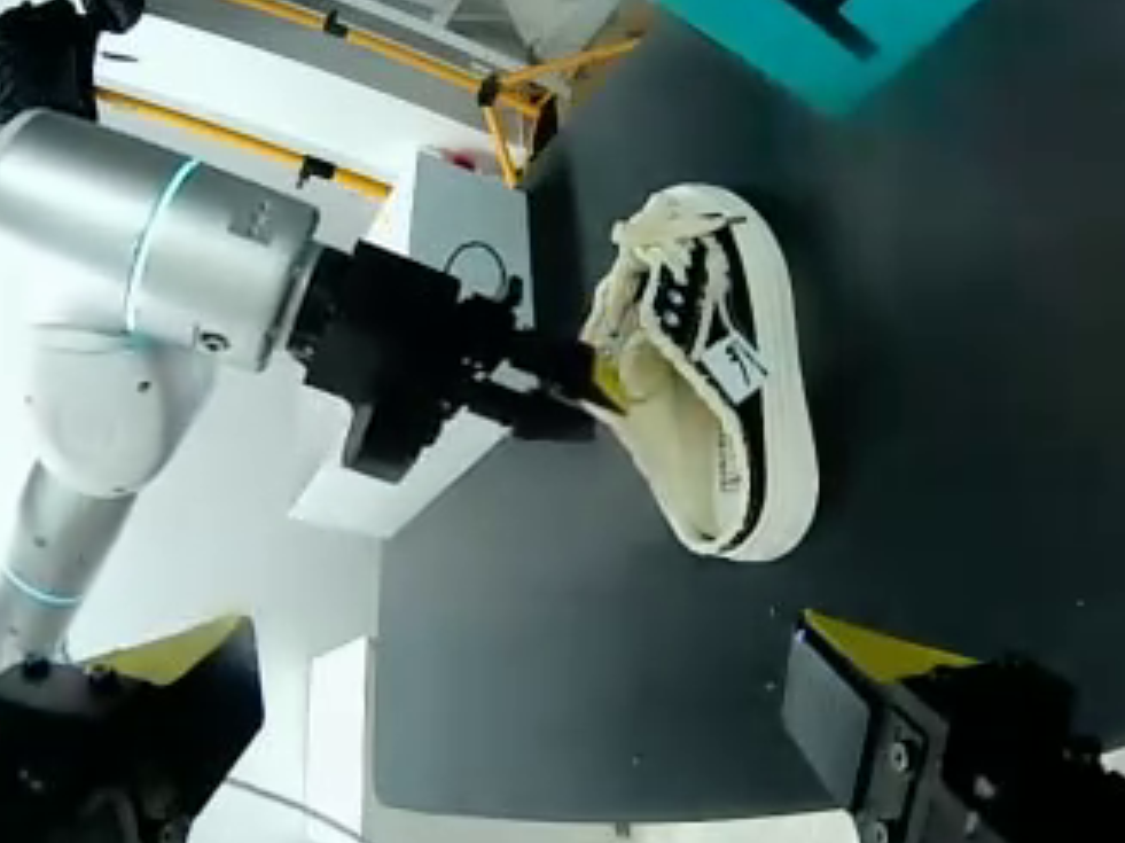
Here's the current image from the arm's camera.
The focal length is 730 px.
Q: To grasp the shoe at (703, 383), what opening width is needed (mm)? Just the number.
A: 112
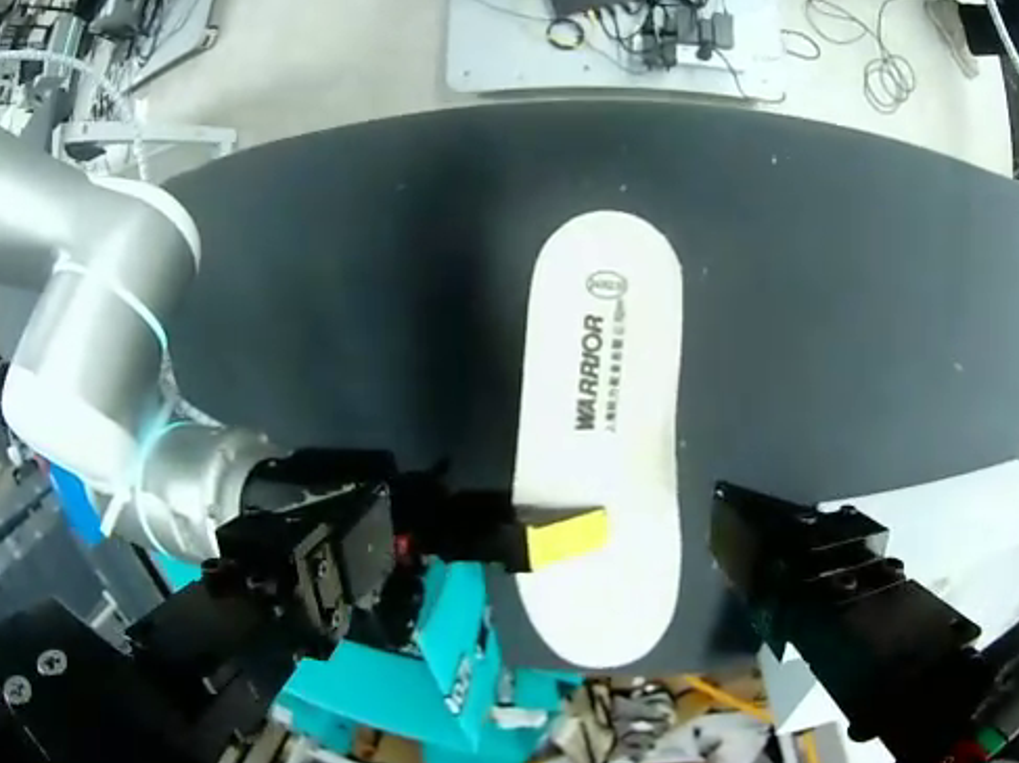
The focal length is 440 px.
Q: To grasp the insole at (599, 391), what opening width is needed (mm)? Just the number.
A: 70
